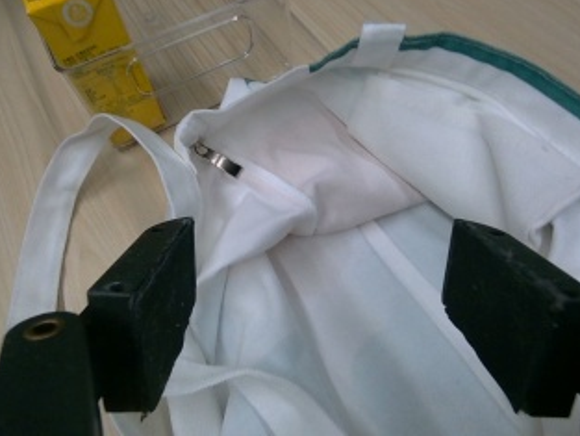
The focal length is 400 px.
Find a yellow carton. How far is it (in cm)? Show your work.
Position in the image: (75, 15)
Edge pixels: (64, 69), (128, 41)
Size in pixels = √((128 − 64)² + (69 − 41)²) = 70 px
Real size ≈ 3.9 cm
Depth = focal length × real size ÷ size in pixels = 400 × 3.9 ÷ 70 = 22.3 cm
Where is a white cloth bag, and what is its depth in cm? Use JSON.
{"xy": [410, 134], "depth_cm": 24.5}
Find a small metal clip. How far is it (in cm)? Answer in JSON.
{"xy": [219, 162], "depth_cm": 25.4}
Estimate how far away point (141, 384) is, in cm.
7.0
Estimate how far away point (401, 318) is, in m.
0.23
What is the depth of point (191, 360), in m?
0.20
